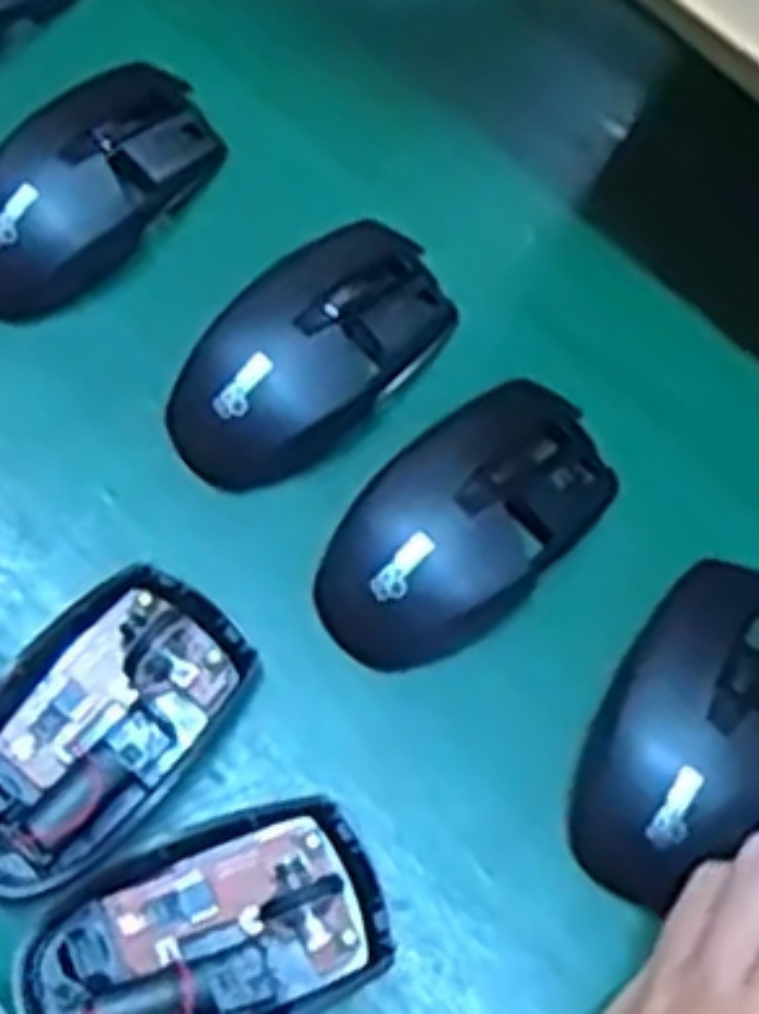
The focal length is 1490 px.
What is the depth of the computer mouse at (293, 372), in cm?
48.1
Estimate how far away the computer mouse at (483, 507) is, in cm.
46.1
